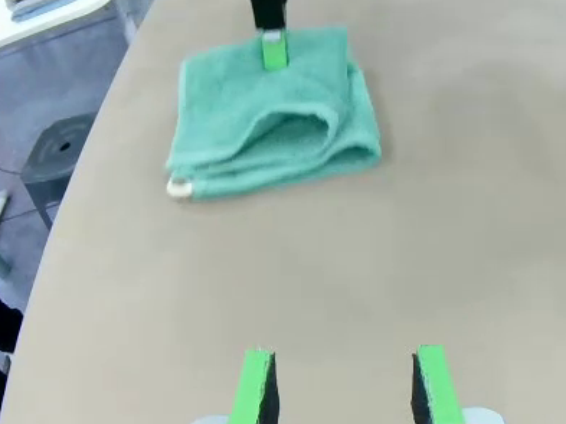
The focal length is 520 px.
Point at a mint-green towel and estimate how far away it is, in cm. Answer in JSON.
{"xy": [255, 127], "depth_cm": 43.4}
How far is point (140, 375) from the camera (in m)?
0.343
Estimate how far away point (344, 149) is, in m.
0.438
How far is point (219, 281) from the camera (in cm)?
38.3
